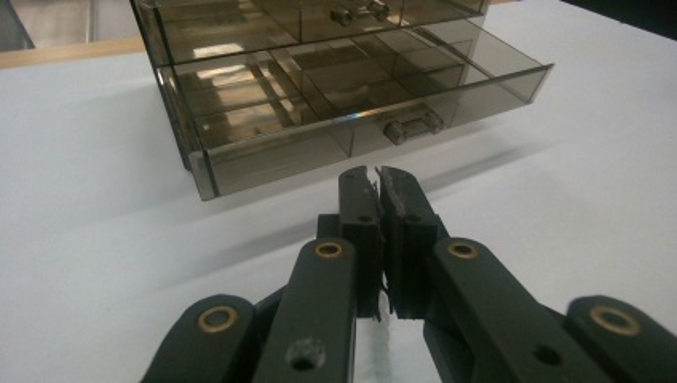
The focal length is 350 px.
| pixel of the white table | 96,208 |
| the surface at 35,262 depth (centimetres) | 17.0 |
